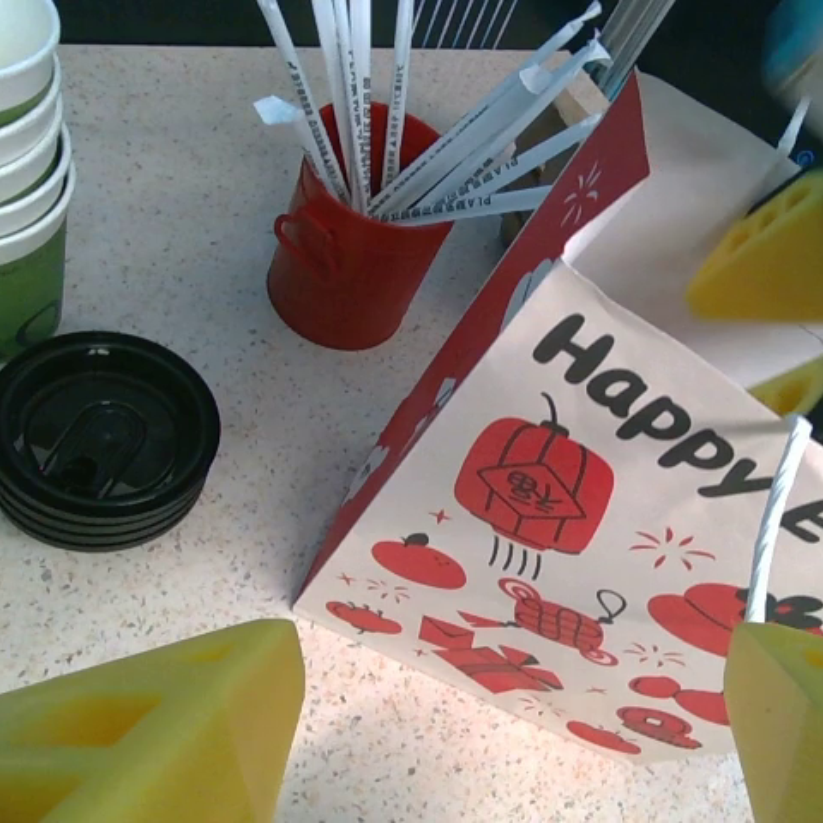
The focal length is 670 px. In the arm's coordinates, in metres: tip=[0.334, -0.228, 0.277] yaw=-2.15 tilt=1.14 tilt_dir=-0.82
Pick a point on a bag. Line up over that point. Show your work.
Bag: at (540, 539)
Going straight down, the gripper lands at: (244, 796)
Error right in the image ≈ 0.055 m
Error up in the image ≈ 0.064 m
Image right, in the arm's axes = (cos(yaw), sin(yaw)) = (cos(-2.15), sin(-2.15)) = (-0.547, -0.837)
Image up, in the arm's axes = (-sin(yaw), cos(yaw)) = (0.837, -0.547)
Move = error right × image right + error up × image up = 0.055 × (-0.547, -0.837) + 0.064 × (0.837, -0.547) = (0.023, -0.081) m
New position = tip + move = (0.334, -0.228) + (0.023, -0.081) = (0.357, -0.309) m
Distance to move = √(0.023² + (-0.081)²) = 0.084 m
Lined up before moving (within 0.02 m)? 0.084 ≥ 0.02, so no
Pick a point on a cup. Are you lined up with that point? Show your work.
Cup: at (11, 275)
Going straight down, the gripper lands at: (244, 796)
Error right in the image ≈ -0.144 m
Error up in the image ≈ 0.173 m
Image right, in the arm's axes = (cos(yaw), sin(yaw)) = (cos(-2.15), sin(-2.15)) = (-0.547, -0.837)
Image up, in the arm's axes = (-sin(yaw), cos(yaw)) = (0.837, -0.547)
Move = error right × image right + error up × image up = -0.144 × (-0.547, -0.837) + 0.173 × (0.837, -0.547) = (0.224, 0.026) m
New position = tip + move = (0.334, -0.228) + (0.224, 0.026) = (0.558, -0.202) m
Distance to move = √(0.224² + 0.026²) = 0.226 m
Lined up (within 0.02 m)? 0.226 ≥ 0.02, so no
